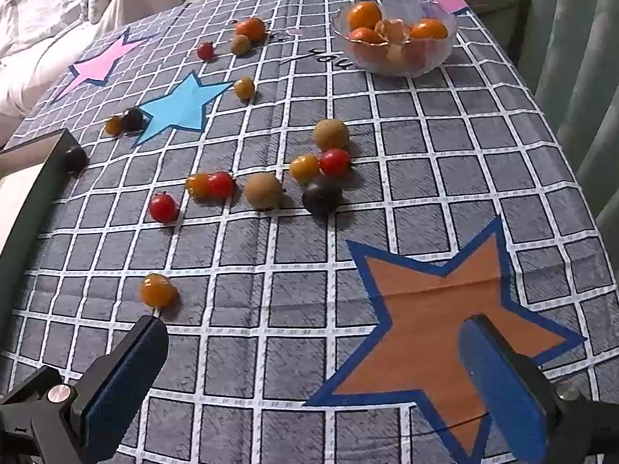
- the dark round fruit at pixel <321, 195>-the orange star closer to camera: orange star
